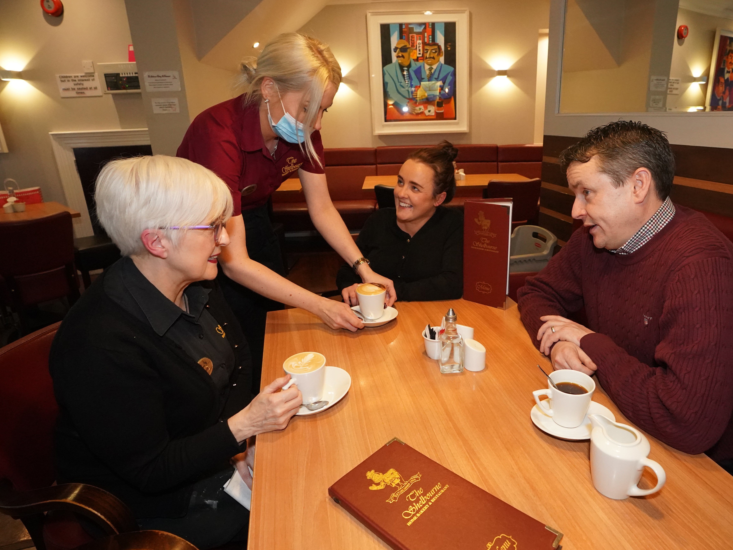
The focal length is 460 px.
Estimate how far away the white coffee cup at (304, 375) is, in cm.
114.2
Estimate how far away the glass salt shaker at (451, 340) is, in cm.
130.6
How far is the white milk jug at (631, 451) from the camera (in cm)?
83.8
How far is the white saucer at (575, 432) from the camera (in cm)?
103.6
